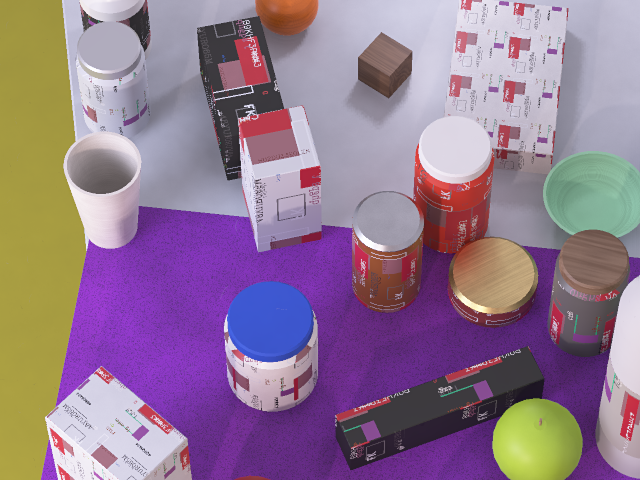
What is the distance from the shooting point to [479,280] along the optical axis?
2448 millimetres

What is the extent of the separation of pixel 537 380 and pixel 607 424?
0.08 meters

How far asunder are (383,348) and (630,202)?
0.947 ft

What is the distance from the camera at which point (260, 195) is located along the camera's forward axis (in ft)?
7.93

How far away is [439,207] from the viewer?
7.975 ft

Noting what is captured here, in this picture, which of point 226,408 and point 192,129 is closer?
point 226,408

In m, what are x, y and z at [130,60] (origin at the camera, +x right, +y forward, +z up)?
(-0.182, 2.479, 0.172)

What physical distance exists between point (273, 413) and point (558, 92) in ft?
1.44

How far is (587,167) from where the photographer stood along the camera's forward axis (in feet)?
8.32

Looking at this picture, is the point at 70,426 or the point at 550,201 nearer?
the point at 70,426

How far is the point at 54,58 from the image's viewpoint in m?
3.49

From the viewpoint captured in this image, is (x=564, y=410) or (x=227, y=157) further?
(x=227, y=157)

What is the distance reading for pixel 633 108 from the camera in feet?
8.50

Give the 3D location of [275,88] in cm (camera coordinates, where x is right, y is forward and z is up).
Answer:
(-4.3, 251.1, 14.7)

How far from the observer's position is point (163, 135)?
257.8cm

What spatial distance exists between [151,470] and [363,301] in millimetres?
342

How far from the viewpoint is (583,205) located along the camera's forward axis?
2.53m
